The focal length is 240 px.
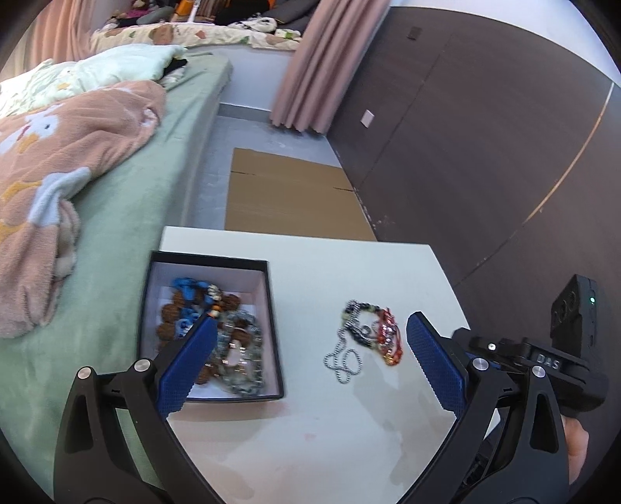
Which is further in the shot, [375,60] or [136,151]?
[375,60]

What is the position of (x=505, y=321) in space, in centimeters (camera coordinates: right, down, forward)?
(58.3, 21.6, 51.2)

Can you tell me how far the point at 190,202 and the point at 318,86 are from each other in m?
1.207

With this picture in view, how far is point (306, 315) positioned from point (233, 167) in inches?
41.24

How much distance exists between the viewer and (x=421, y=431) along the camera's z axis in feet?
0.655

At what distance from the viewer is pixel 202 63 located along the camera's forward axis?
0.795 metres

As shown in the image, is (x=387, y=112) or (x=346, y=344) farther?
(x=387, y=112)

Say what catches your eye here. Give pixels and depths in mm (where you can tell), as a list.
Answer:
- green sheet [127,217]: 241 mm
- silver ball chain [343,361]
- dark bead bracelet [358,321]
- pink blanket [57,175]
- dark wall [485,155]: 599 mm
- red bead string [388,337]

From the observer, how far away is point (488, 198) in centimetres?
60.0

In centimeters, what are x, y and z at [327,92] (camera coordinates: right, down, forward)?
(11.4, -105.6, 136.0)

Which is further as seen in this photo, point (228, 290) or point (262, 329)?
point (228, 290)

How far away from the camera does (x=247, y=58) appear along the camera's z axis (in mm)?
1131

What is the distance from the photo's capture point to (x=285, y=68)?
1.248m

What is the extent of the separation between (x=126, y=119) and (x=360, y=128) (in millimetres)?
1281

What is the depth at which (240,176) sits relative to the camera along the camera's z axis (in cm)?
107.7

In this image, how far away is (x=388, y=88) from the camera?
1.041m

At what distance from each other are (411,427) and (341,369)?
120 mm

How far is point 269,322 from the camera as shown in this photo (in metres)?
0.180
